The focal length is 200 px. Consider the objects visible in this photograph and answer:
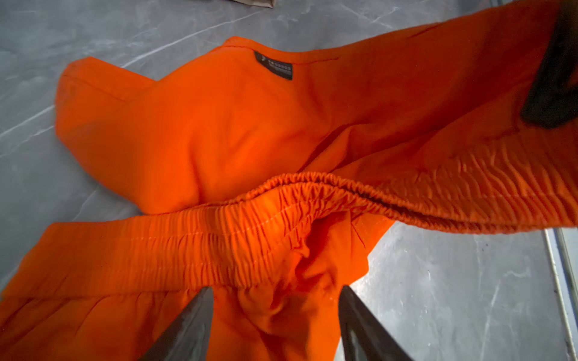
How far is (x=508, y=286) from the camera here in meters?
0.183

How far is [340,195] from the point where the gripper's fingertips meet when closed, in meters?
0.066

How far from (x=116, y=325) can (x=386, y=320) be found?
0.195 metres

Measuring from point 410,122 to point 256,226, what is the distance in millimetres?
132

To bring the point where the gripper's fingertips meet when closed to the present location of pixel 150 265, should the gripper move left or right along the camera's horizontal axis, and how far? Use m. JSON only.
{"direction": "left", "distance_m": 0.086}

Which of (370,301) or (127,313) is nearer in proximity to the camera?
(127,313)

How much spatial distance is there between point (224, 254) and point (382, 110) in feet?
0.522

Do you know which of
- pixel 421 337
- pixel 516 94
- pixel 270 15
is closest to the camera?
pixel 516 94

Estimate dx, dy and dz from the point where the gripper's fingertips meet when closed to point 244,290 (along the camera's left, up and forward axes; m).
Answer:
(0.021, -0.015, 0.039)

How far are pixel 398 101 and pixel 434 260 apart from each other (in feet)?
0.449

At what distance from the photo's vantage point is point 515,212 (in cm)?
8.6

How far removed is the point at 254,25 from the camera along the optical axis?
24.8 cm

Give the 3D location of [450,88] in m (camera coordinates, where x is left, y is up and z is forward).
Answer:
(-0.113, 0.058, 0.131)

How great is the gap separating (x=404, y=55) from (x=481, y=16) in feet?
0.129

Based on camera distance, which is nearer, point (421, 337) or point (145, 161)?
point (145, 161)

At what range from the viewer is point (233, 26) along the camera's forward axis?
0.801 ft

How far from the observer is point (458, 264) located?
184 millimetres

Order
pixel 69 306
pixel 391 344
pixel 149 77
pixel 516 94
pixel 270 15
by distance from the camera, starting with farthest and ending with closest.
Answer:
pixel 270 15 → pixel 149 77 → pixel 69 306 → pixel 516 94 → pixel 391 344

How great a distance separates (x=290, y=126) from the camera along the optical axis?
18.5 cm

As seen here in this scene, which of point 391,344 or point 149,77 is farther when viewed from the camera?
point 149,77

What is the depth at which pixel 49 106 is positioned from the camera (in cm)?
18.6

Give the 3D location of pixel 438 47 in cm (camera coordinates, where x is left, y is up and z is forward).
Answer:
(-10.5, 8.3, 13.2)

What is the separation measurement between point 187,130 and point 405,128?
0.535ft

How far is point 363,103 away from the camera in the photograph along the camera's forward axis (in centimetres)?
17.3

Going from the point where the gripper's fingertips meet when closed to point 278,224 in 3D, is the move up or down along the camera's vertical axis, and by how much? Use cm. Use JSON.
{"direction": "up", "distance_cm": 2.5}

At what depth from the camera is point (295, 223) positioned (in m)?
0.139

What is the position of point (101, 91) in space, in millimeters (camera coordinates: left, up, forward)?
(155, 75, 178)
